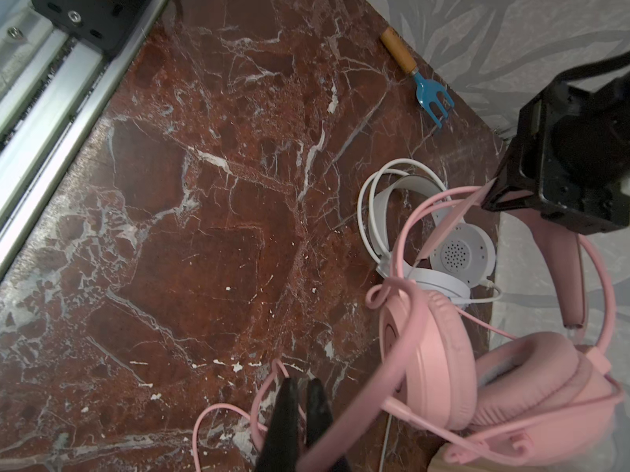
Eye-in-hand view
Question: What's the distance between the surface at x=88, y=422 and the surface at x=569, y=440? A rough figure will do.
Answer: 37cm

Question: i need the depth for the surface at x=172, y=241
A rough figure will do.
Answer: About 27cm.

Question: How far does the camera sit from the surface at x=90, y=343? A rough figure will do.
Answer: Somewhere near 23cm.

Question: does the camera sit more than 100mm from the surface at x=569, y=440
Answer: Yes

